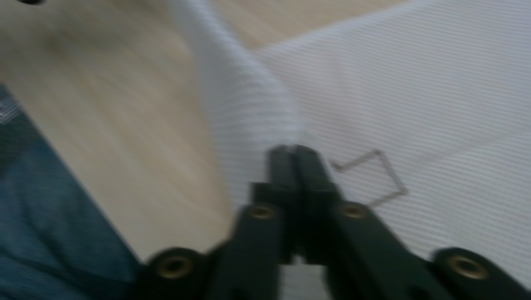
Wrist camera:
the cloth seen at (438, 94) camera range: 8.1 in
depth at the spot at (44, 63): 10.3 in
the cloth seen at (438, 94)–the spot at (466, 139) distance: 1.6 in
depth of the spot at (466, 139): 7.6 in
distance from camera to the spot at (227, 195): 7.6 in
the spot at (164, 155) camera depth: 8.3 in
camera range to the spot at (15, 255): 9.2 in
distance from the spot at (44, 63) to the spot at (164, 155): 6.7 in
